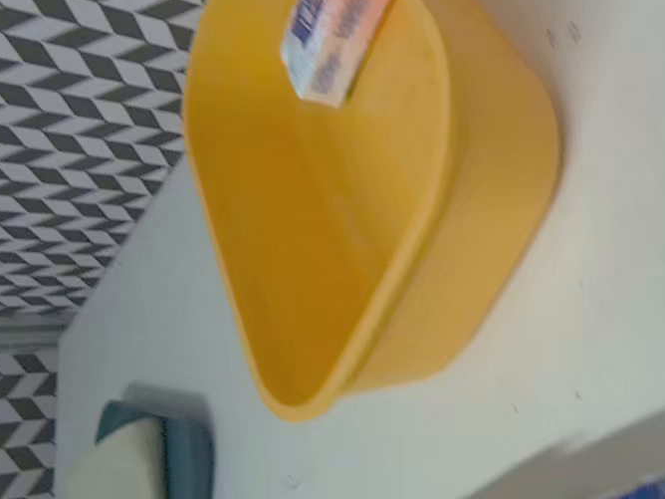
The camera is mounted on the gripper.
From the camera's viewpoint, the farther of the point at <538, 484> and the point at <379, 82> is the point at <379, 82>.
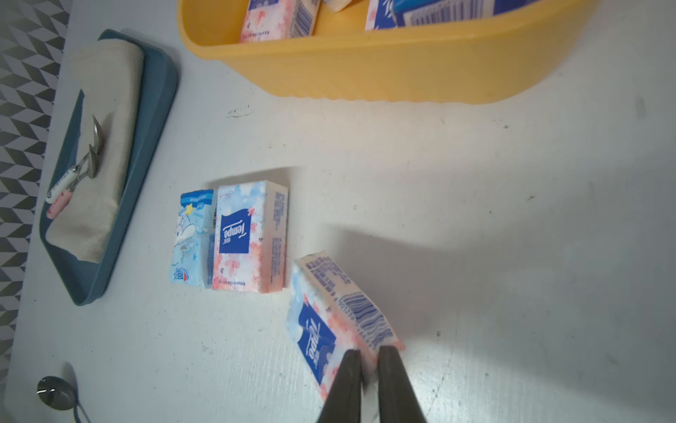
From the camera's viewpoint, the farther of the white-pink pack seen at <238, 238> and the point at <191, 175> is the point at <191, 175>.
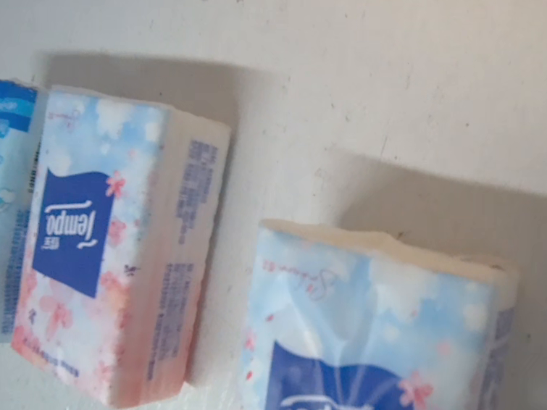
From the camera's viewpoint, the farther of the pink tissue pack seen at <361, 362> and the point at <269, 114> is the point at <269, 114>.
